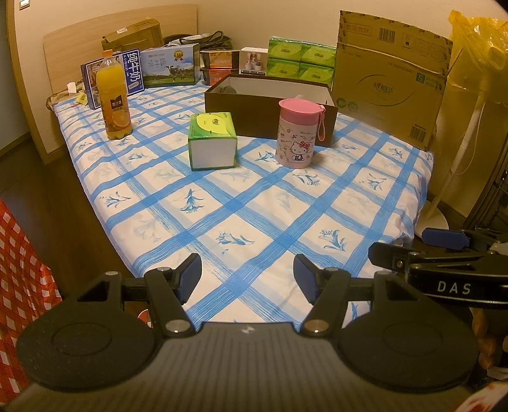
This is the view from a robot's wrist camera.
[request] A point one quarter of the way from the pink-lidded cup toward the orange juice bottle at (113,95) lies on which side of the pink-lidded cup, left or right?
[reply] left
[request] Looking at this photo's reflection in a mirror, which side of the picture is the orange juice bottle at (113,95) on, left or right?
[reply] right
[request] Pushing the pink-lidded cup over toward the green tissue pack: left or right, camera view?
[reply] left
